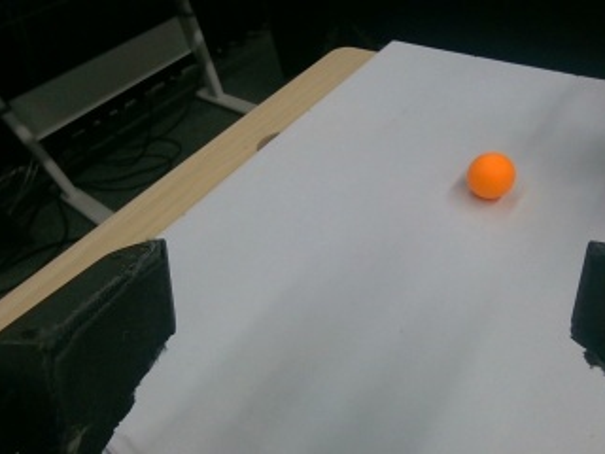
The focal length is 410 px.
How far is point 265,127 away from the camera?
0.54 meters

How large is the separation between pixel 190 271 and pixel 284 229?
0.09 m

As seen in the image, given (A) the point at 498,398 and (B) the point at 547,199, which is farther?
(B) the point at 547,199

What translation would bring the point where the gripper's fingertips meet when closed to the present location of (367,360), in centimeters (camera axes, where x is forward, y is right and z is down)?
(17.1, 2.7, 8.6)

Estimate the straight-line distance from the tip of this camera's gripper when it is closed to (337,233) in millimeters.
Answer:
254

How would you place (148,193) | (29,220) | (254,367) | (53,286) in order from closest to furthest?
1. (254,367)
2. (53,286)
3. (148,193)
4. (29,220)

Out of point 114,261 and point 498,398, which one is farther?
point 498,398

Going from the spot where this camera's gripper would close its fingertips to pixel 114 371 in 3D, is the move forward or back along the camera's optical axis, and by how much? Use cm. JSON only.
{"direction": "back", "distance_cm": 4.4}

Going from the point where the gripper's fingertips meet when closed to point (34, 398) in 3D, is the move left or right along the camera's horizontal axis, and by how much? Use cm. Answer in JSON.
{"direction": "left", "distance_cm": 5.4}

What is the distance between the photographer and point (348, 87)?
523 mm

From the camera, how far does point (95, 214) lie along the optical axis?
1.47 m

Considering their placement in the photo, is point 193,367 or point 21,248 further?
point 21,248

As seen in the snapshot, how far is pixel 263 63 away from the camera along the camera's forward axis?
6.798 ft

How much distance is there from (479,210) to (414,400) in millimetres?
178

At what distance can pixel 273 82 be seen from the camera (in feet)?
6.31

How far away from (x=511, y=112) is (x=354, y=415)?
357mm

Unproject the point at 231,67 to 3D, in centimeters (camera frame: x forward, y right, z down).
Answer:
(210.3, -35.2, -80.6)

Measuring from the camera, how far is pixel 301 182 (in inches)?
16.53

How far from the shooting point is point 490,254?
32.0cm

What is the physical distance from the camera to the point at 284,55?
1542 millimetres

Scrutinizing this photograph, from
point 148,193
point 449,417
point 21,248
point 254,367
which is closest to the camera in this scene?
point 449,417

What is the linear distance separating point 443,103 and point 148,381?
40.8 centimetres

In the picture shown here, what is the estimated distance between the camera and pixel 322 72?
0.60 meters

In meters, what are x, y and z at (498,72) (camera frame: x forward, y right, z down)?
(0.483, 0.240, -0.189)

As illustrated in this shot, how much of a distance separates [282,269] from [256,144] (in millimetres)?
216

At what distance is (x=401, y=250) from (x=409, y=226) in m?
0.03

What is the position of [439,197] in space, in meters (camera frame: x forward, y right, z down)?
(0.371, 0.127, -0.027)
